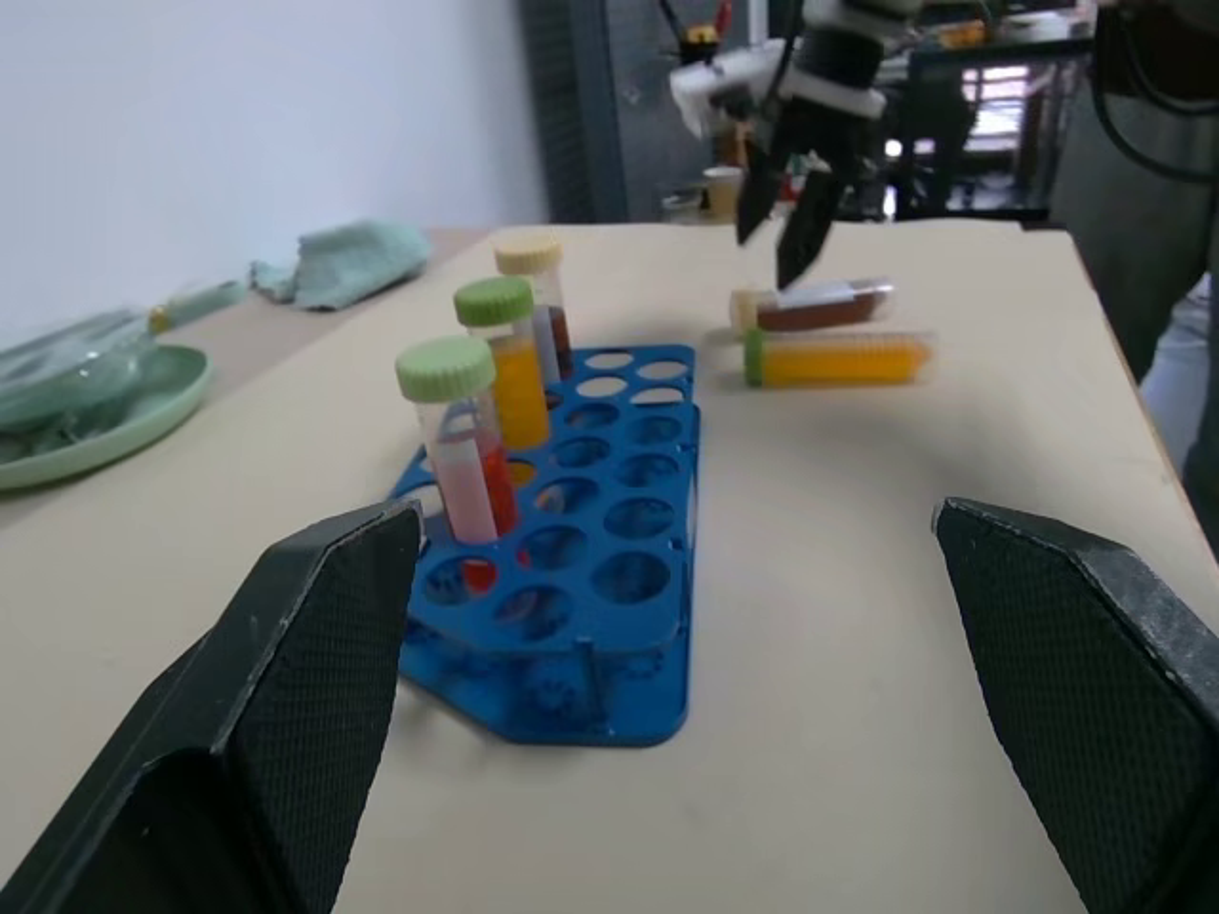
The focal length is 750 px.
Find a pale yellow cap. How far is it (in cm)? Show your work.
Pixel: (526, 256)
Opposite edges: (498, 259), (562, 251)
Size in pixels = sqrt((562 - 498)^2 + (259 - 251)^2) = 64 px
True size ≈ 3.3 cm
Depth = focal length * true size / size in pixels = 750 * 3.3 / 64 = 38.7 cm
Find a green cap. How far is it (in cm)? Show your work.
Pixel: (446, 370)
Opposite edges: (398, 380), (493, 358)
Size in pixels = sqrt((493 - 398)^2 + (380 - 358)^2) = 98 px
True size ≈ 3.3 cm
Depth = focal length * true size / size in pixels = 750 * 3.3 / 98 = 25.3 cm
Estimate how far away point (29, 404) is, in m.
0.475
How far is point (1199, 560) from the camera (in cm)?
29.6
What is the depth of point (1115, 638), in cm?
6.6
